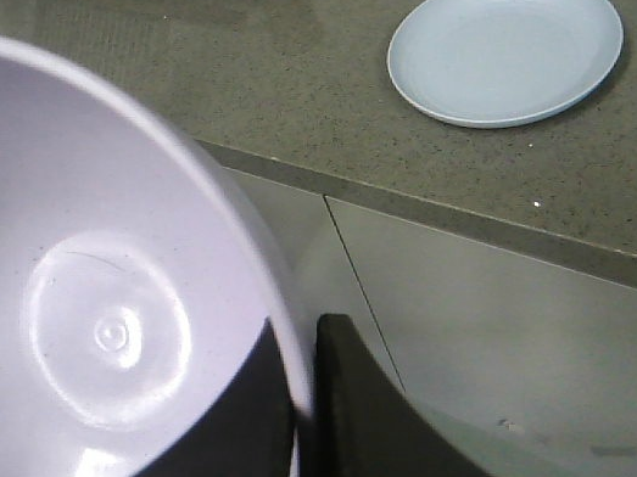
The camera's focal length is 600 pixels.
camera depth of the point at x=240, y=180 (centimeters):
71
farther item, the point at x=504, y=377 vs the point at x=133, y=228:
point at x=504, y=377
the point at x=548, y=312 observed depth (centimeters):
62
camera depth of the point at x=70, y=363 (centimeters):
16
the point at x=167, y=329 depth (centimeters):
15
